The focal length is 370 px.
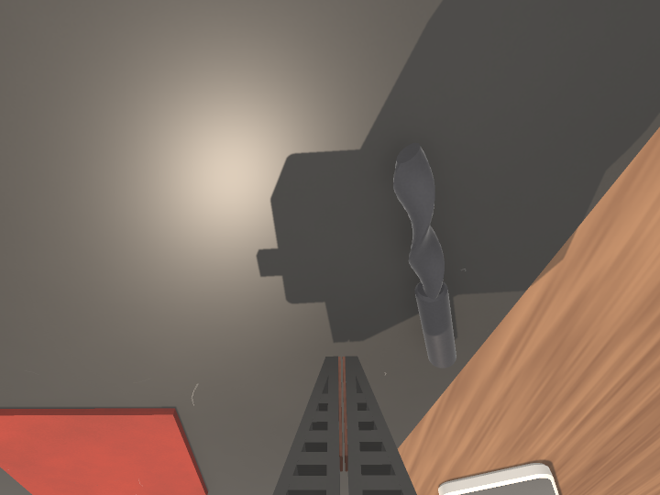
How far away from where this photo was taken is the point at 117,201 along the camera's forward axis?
10.2 centimetres

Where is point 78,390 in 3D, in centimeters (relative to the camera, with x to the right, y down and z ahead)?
(-10.8, 6.1, 15.7)

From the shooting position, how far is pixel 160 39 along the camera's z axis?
78 mm

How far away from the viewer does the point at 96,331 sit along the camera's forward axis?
13.5 centimetres

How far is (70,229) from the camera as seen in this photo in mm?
107

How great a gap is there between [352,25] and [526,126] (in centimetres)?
5.0

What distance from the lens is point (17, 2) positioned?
0.242ft

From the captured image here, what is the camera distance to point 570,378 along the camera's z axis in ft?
0.541

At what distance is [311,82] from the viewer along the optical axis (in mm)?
85

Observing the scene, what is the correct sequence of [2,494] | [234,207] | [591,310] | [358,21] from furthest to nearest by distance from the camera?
[2,494] → [591,310] → [234,207] → [358,21]

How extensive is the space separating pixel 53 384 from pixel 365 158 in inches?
6.33

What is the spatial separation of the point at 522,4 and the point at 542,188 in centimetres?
4.8

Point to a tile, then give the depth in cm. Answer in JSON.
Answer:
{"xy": [98, 452], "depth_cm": 18.6}

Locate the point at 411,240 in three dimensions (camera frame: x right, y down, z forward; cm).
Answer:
(2.5, -0.2, 11.3)

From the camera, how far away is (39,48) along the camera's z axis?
79 mm

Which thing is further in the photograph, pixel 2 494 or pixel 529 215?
pixel 2 494

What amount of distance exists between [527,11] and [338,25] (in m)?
0.040

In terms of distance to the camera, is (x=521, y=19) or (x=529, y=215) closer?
(x=521, y=19)
